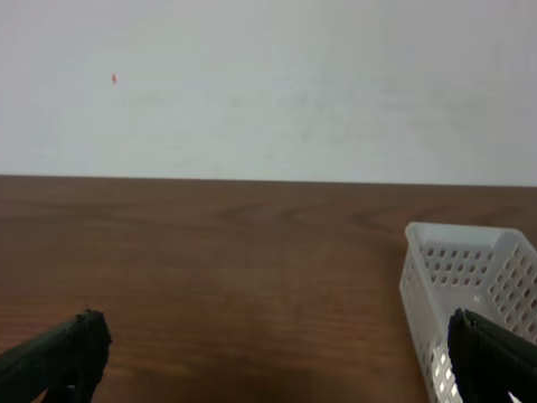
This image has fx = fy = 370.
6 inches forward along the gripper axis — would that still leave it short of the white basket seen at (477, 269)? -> yes
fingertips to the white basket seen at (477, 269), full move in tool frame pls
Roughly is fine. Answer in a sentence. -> In the gripper's frame, the offset from the fingertips to the white basket seen at (477, 269) is 9 inches right, 7 inches down and 11 inches forward.
